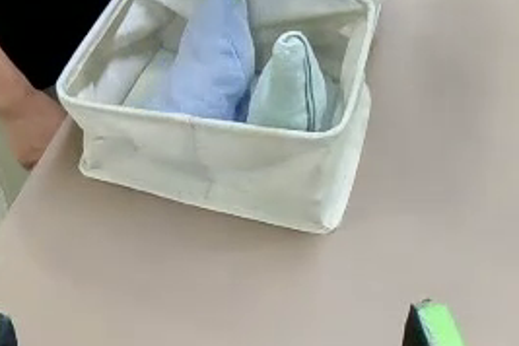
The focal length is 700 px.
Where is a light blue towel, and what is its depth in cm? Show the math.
Position in the image: (207, 80)
Edges: (187, 27), (254, 57)
Size in the image = √((254 − 187)² + (57 − 27)²) = 73 px
Physical size ≈ 7.5 cm
Depth = focal length × physical size / size in the image = 700 × 7.5 / 73 = 71.9 cm
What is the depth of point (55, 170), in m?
0.75
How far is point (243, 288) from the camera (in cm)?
64.3
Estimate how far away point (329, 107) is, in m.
0.67
